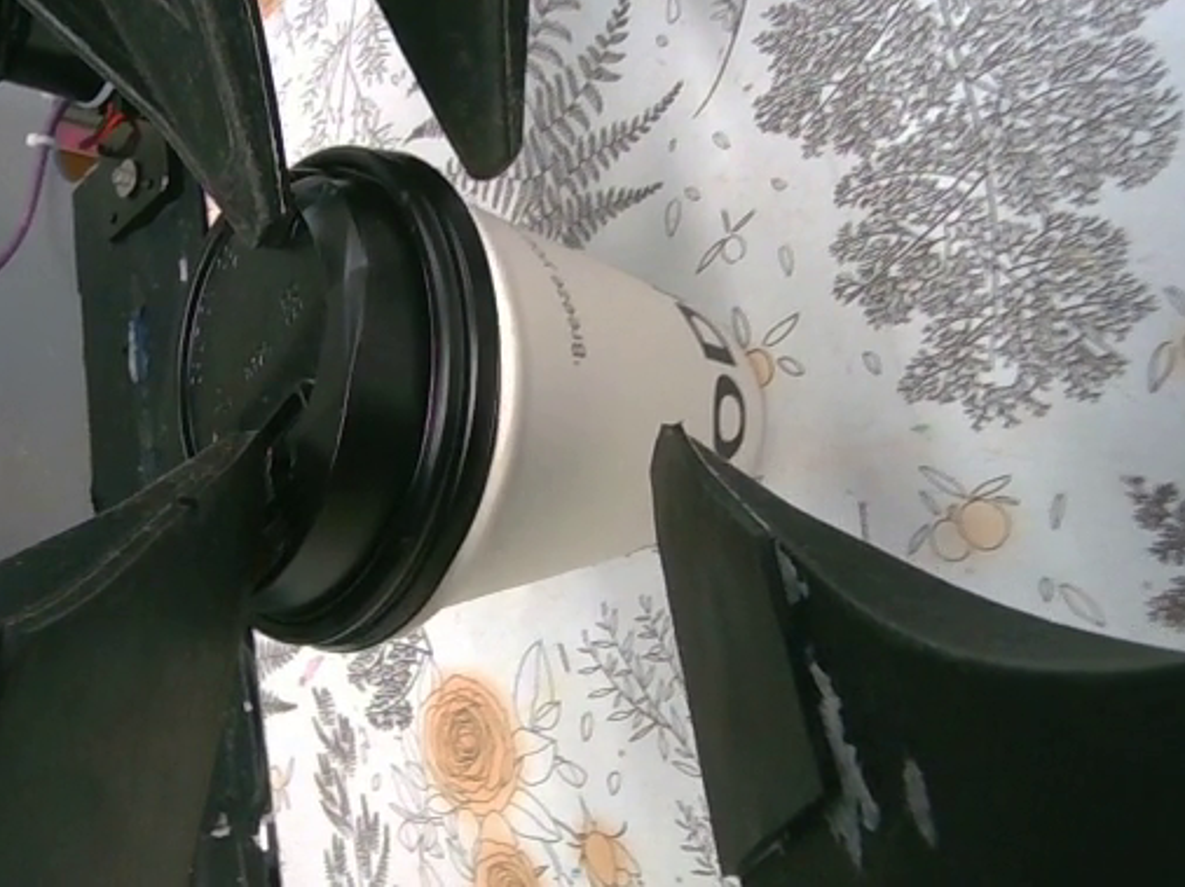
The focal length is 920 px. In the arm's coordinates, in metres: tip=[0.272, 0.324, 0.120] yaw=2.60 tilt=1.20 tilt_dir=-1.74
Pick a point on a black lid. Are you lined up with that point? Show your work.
Black lid: pixel (382, 459)
Where the gripper would land, going straight down: (460, 453)
Gap right in the image: about 0.002 m
Gap up in the image: about -0.001 m
Image right, in the arm's axes = (cos(yaw), sin(yaw)) = (cos(2.60), sin(2.60)) = (-0.857, 0.516)
Image up, in the arm's axes = (-sin(yaw), cos(yaw)) = (-0.516, -0.857)
Move = gap right * image right + gap up * image up = 0.002 * (-0.857, 0.516) + (-0.001) * (-0.516, -0.857) = (-0.001, 0.002) m
Target = tip + move = (0.272, 0.324) + (-0.001, 0.002) = (0.271, 0.326) m
Length of the move = sqrt((-0.001)^2 + 0.002^2) = 0.002 m
Lined up (within 0.02 m)? 0.002 < 0.02, so yes
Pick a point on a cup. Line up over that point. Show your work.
Cup: pixel (502, 377)
Where the gripper would land, going straight down: (460, 453)
Gap right in the image: about 0.012 m
Gap up in the image: about 0.012 m
Image right, in the arm's axes = (cos(yaw), sin(yaw)) = (cos(2.60), sin(2.60)) = (-0.857, 0.516)
Image up, in the arm's axes = (-sin(yaw), cos(yaw)) = (-0.516, -0.857)
Move = gap right * image right + gap up * image up = 0.012 * (-0.857, 0.516) + 0.012 * (-0.516, -0.857) = (-0.016, -0.004) m
Target = tip + move = (0.272, 0.324) + (-0.016, -0.004) = (0.256, 0.320) m
Length of the move = sqrt((-0.016)^2 + (-0.004)^2) = 0.016 m
Already lined up (within 0.02 m)? 0.016 < 0.02, so yes
